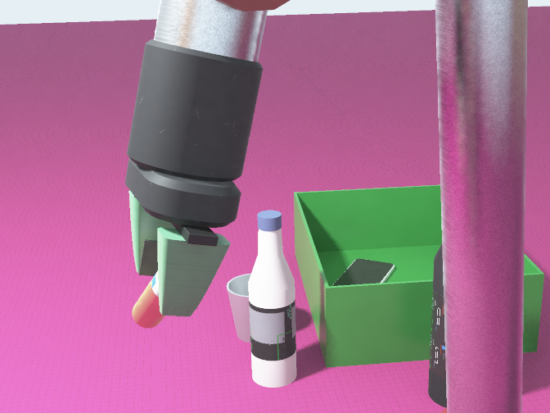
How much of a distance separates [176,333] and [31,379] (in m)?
0.21

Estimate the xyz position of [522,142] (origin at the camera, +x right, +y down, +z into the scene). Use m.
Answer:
(0.182, -0.047, 0.567)

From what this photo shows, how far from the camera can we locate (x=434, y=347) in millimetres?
962

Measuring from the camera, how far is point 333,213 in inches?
55.84

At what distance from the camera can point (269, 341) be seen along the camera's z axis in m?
1.00

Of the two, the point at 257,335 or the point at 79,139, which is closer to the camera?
the point at 257,335

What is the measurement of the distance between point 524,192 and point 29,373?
2.489ft

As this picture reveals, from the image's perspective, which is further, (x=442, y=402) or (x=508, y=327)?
(x=442, y=402)

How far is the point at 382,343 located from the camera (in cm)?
106.3

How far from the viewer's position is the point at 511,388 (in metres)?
0.64

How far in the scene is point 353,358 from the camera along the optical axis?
3.500 feet

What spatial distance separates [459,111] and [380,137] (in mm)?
1685

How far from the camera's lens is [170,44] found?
453 mm

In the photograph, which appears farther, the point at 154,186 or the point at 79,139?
the point at 79,139

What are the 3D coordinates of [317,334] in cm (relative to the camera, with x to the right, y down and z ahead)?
(6.3, 18.8, 114.5)

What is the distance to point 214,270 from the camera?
0.46m

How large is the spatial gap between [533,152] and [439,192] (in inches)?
28.75
